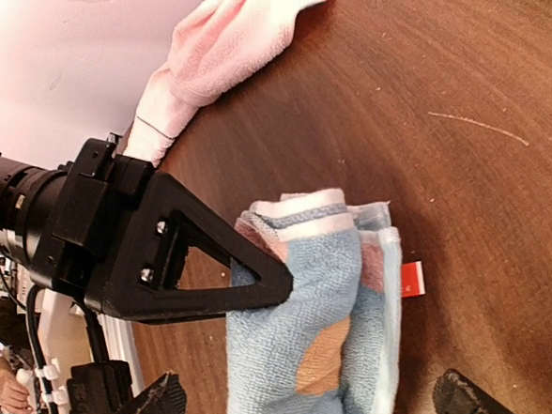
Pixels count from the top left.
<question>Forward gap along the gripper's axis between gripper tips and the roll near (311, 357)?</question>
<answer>About 2.4 cm.</answer>
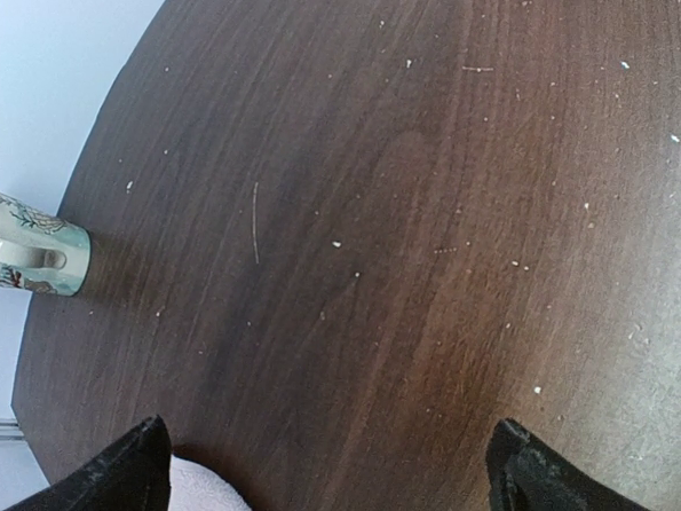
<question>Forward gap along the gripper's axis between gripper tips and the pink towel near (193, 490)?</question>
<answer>About 5.0 cm.</answer>
